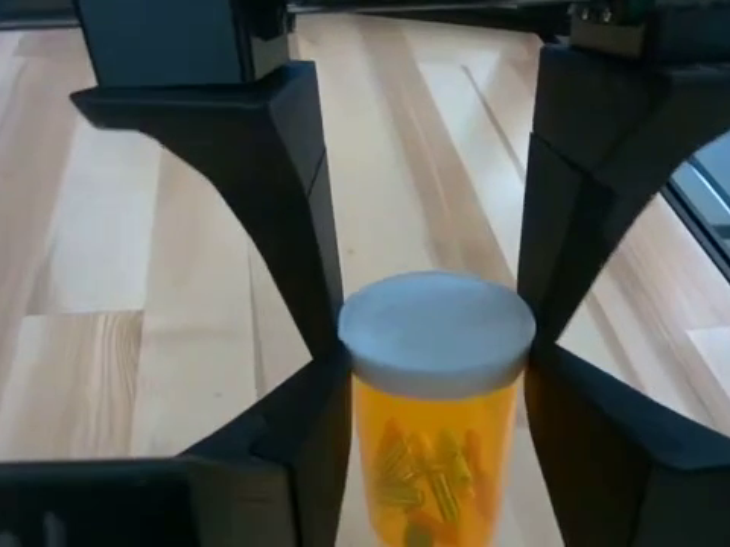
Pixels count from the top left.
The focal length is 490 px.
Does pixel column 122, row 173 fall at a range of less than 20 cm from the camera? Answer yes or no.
no
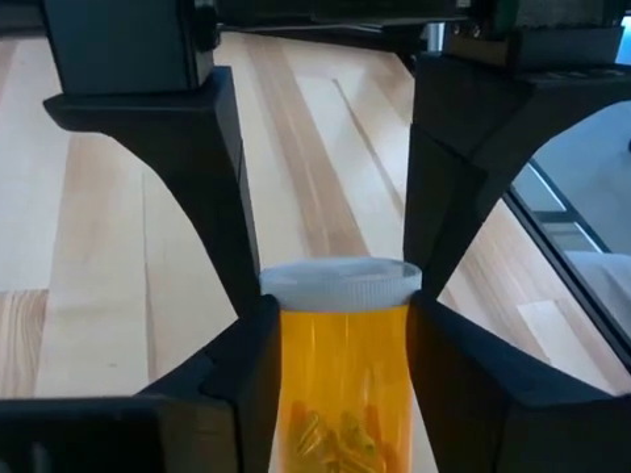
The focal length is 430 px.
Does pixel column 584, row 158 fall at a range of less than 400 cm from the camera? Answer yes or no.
yes
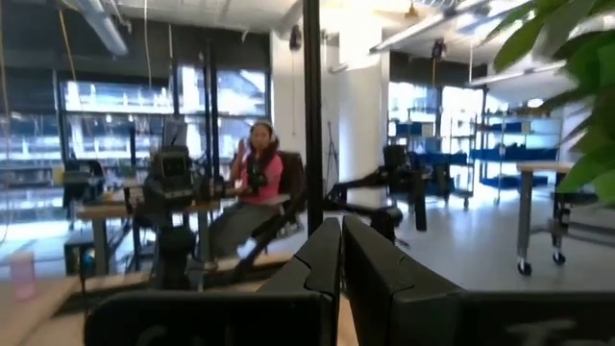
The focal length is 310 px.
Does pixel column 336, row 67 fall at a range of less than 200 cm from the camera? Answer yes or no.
no
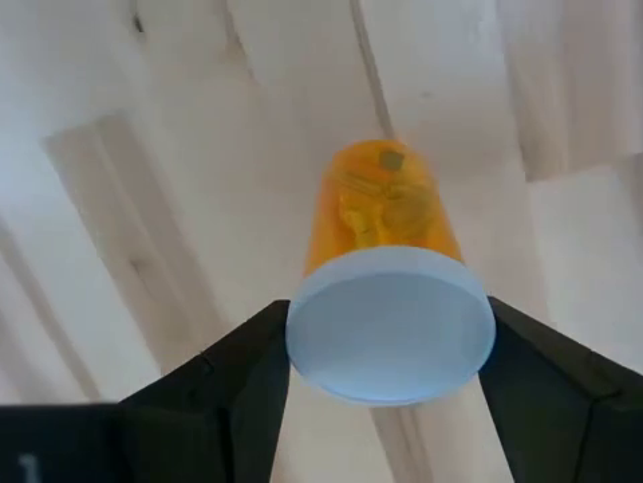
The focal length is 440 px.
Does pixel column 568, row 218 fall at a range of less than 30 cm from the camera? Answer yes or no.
yes
